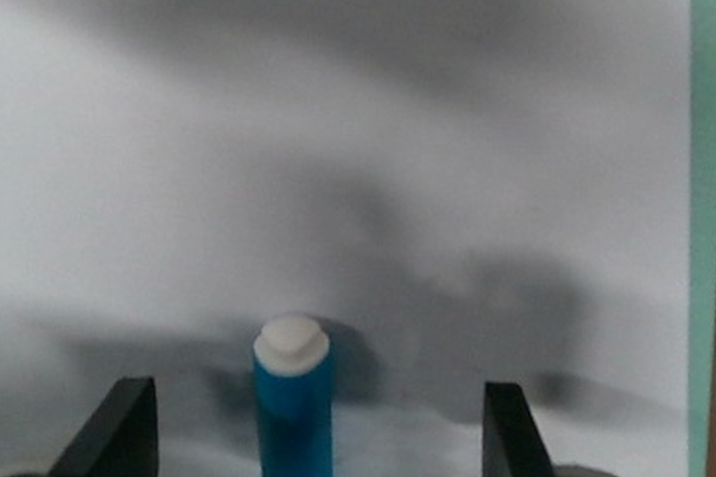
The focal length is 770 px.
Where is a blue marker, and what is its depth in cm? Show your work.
Pixel: (294, 464)
Edge pixels: (261, 464), (332, 463)
Size in pixels = √((332 - 261)² + (464 - 463)²) = 71 px
True size ≈ 1.5 cm
Distance = focal length × true size / size in pixels = 770 × 1.5 / 71 = 16.3 cm
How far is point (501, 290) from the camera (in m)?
0.158
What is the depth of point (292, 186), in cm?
15.1
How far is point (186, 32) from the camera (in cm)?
14.2
